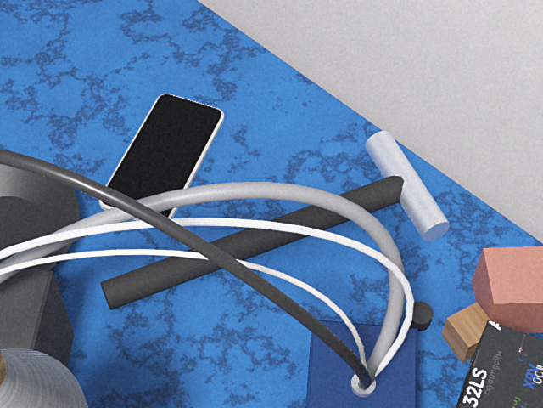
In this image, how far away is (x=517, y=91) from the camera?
3.742 feet

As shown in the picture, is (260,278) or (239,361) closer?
(260,278)

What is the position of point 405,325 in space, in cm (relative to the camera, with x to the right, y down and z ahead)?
(9.6, 8.7, 70.2)

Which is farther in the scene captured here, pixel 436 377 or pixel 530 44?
pixel 530 44

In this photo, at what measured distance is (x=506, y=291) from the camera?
0.770 metres

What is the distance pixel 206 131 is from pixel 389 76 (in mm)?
454

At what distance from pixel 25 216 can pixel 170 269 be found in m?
0.151

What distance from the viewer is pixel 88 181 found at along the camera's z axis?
0.509 metres

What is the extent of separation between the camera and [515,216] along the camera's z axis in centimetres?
129.0

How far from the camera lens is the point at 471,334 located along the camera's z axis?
773 millimetres

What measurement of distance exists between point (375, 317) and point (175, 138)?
0.254 metres

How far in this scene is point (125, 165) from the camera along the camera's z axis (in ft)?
2.922

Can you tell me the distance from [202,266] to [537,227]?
61.0cm

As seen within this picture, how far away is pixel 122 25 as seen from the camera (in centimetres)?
100.4

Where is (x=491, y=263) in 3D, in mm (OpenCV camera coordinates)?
(178, 48, 785)

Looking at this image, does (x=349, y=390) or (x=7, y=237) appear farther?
(x=7, y=237)

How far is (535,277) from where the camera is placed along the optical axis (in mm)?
778
